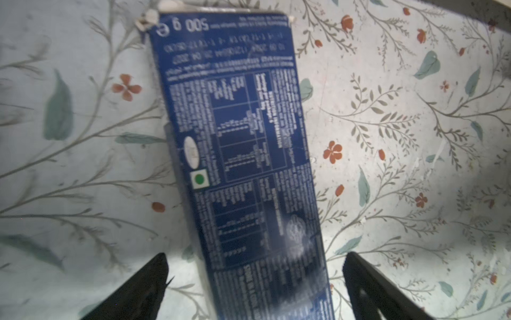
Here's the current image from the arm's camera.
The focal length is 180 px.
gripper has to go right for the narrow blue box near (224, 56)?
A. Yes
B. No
B

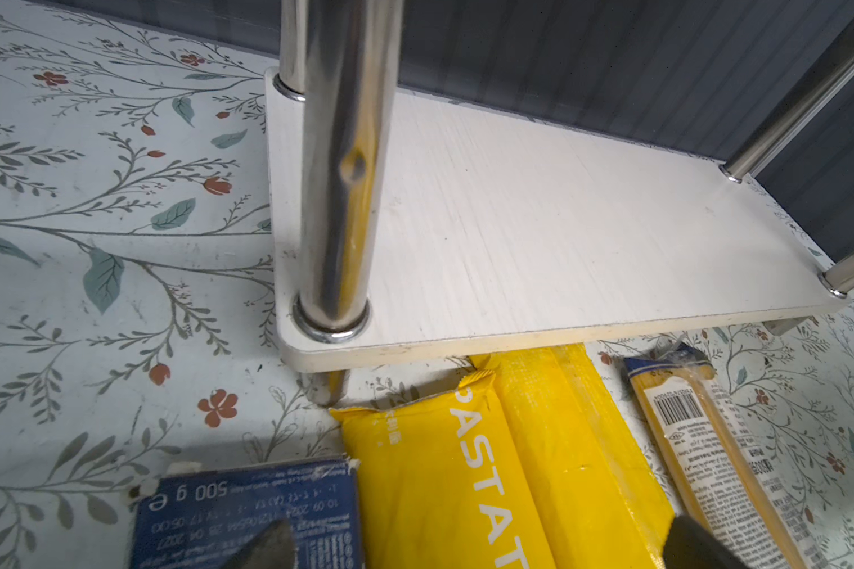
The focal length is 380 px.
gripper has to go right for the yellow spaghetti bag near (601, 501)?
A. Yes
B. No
A

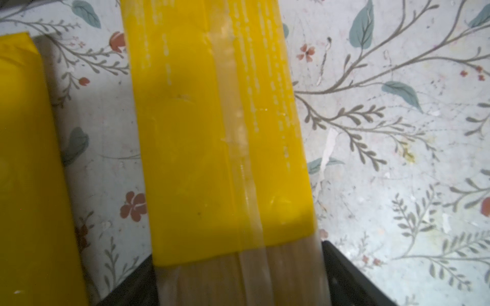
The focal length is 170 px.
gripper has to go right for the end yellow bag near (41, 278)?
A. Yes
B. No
B

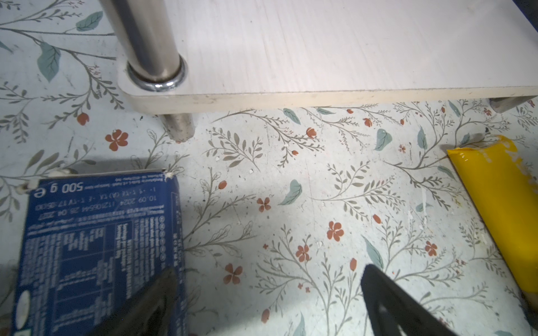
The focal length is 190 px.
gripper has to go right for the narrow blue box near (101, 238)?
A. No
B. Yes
A

